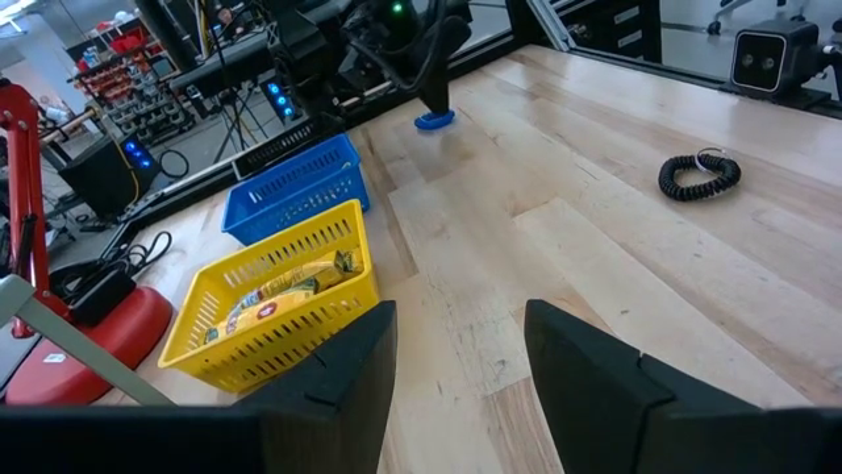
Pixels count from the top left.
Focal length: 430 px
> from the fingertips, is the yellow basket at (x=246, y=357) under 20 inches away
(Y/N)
Y
